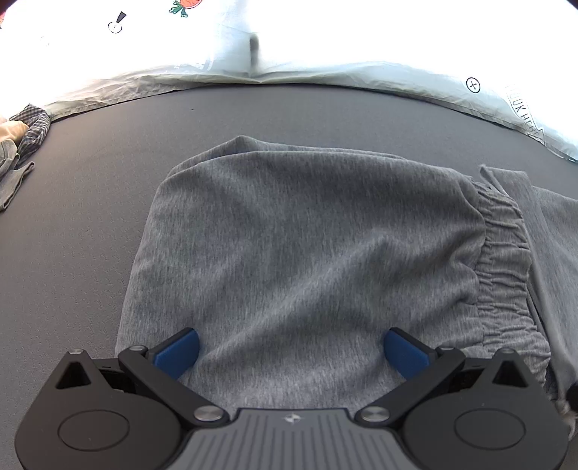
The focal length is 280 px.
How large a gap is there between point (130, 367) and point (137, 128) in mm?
377

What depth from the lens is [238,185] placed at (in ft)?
0.62

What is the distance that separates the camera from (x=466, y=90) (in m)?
0.38

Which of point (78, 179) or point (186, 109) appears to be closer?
point (78, 179)

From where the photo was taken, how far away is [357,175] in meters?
0.17

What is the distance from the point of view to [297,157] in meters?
0.18

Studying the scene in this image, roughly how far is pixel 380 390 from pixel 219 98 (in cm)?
42.5

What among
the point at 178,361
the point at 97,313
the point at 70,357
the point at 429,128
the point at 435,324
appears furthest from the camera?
the point at 429,128

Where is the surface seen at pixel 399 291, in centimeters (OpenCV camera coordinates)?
(6.7, 3.3, 15.7)

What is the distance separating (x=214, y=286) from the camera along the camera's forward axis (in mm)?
167

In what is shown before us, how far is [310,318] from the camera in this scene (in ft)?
0.48

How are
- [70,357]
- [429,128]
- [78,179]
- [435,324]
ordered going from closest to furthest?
[70,357]
[435,324]
[78,179]
[429,128]

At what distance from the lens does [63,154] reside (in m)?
0.32

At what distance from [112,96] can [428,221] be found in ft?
1.93

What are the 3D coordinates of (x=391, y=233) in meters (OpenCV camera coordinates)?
(0.064, -0.002, 0.170)

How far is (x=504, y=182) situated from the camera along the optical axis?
0.23 meters

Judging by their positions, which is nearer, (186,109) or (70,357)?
(70,357)

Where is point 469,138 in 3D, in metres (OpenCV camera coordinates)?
(0.260, -0.148, 0.331)

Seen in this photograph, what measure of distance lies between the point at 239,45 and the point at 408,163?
369 millimetres

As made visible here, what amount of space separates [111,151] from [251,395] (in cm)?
34.8

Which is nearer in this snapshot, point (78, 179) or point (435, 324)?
point (435, 324)

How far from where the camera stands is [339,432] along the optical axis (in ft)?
0.16

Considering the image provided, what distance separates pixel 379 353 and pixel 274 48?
443 millimetres
